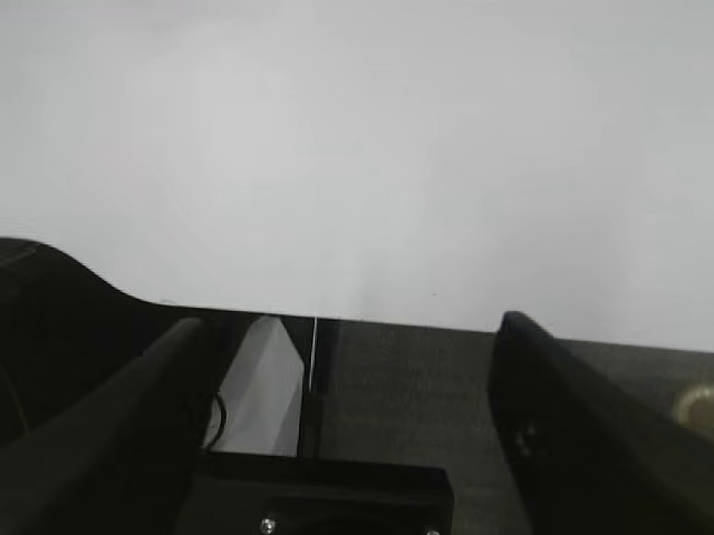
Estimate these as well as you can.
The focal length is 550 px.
[INFO] the surface at <289, 265> ↔ the surface at <301, 146> distance: 58 millimeters
[INFO] viewer distance to the surface at <289, 265>: 269 millimeters
[INFO] sensor-to-surface at <492, 84> distance: 251 millimeters
[INFO] distance from camera to the surface at <479, 184>: 258 millimeters
